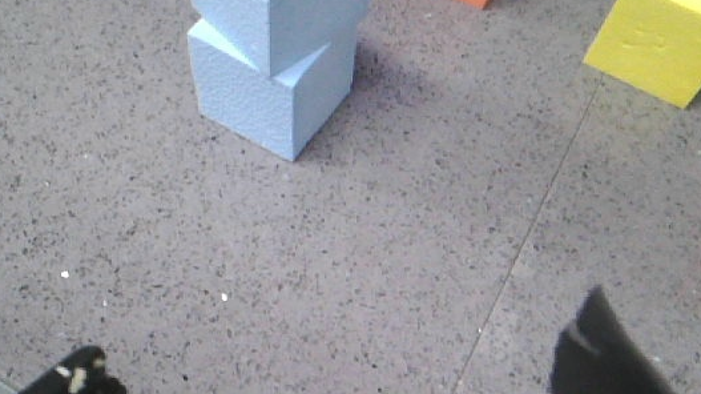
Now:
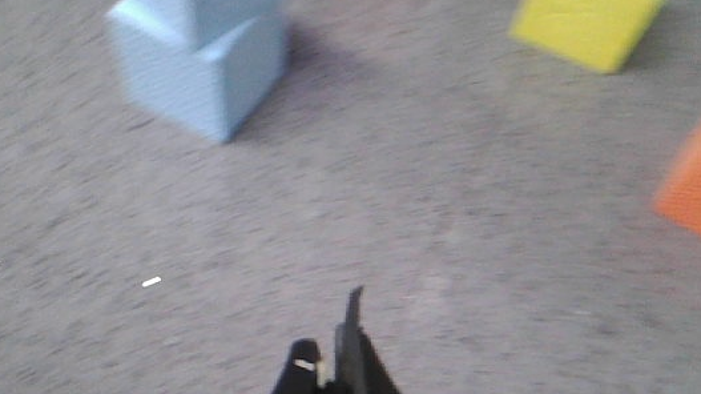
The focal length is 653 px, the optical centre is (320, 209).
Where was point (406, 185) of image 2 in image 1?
[475, 213]
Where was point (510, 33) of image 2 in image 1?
[579, 62]
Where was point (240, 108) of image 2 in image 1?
[309, 128]
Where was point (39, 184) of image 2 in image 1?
[113, 193]
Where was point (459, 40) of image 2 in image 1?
[528, 66]
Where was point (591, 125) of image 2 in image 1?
[661, 160]
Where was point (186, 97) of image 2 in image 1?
[262, 115]
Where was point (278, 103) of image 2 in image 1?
[347, 122]
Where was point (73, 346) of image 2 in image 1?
[148, 360]
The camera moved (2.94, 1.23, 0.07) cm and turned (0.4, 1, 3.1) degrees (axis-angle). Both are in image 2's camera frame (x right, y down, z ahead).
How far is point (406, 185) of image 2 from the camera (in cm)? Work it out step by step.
Same point in image 1: (475, 213)
Lens distortion: small
Corrected for the turn = (475, 213) rotated by (-0.4, -1, -3.1) degrees = (463, 209)
Shift in x = 463 − 406 = 57 px
Pixels from centre = 463 − 320 = 143 px
Depth = (focal length × move right − pixels from centre × move ahead) / shift = (653 × 2.94 − 143 × 0.07) / 57 = (1919.82 − 10.01) / 57 = 1909.81 / 57 = 33.5 cm
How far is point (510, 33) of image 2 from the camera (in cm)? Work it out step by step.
Same point in image 1: (579, 62)
Lens distortion: small
Corrected for the turn = (579, 62) rotated by (-0.4, -1, -3.1) degrees = (557, 54)
Shift in x = 557 − 510 = 47 px
Pixels from centre = 557 − 320 = 237 px
Depth = (focal length × move right − pixels from centre × move ahead) / shift = (653 × 2.94 − 237 × 0.07) / 47 = (1919.82 − 16.59) / 47 = 1903.23 / 47 = 40.5 cm
